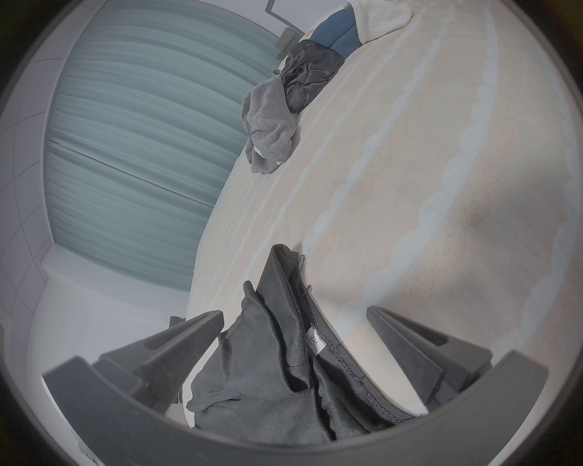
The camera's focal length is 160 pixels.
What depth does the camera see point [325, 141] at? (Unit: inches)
~7.2 inches
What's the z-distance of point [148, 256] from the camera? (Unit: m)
~1.607 metres
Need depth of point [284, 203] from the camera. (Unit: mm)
~215 millimetres
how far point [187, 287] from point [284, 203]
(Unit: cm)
~266.9 centimetres
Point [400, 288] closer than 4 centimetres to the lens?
No
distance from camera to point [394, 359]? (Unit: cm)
~6.2 centimetres
